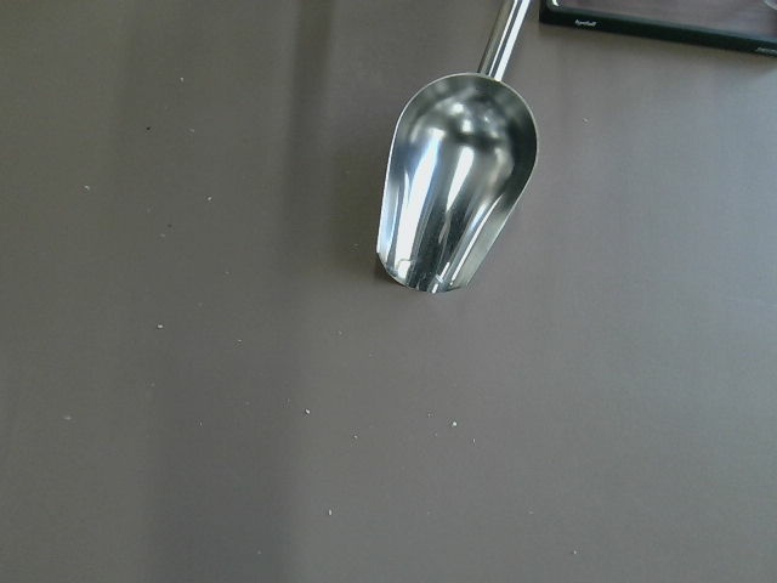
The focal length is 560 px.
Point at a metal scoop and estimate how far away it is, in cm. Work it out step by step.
Position in the image: (455, 181)
Endpoints: (395, 129), (535, 158)
Span in pixels = sqrt((535 - 395)^2 + (158 - 129)^2) = 143 px
Real span ≈ 9.6 cm
Distance from the camera = focal length * real span / span in pixels = 560 * 9.6 / 143 = 37.6 cm
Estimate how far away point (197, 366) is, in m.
0.389
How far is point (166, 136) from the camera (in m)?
0.405
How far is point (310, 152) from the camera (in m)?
0.410
